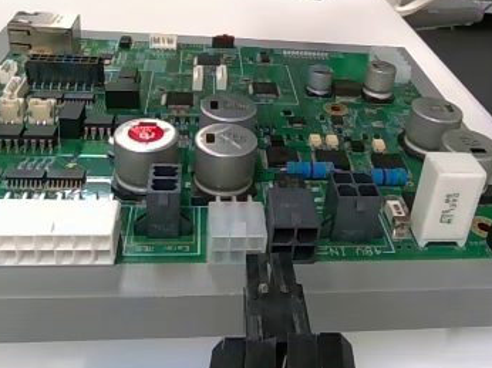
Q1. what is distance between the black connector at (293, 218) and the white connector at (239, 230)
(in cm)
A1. 1.4 cm

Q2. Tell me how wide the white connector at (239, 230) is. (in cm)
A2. 1.5 cm

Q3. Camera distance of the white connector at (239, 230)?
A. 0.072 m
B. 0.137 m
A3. B

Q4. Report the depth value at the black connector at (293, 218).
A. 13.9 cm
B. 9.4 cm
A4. A

